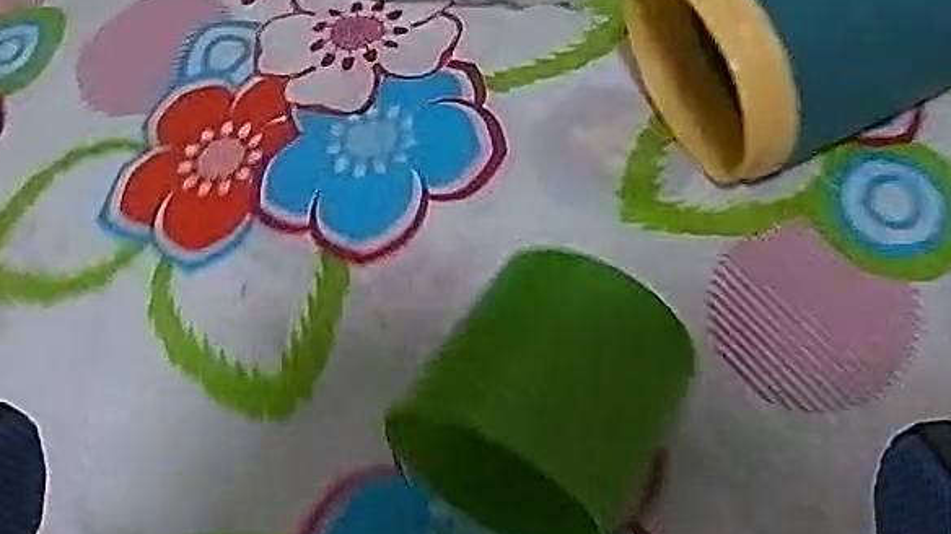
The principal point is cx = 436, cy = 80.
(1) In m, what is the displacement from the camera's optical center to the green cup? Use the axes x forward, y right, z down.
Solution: (0.179, 0.016, 0.054)
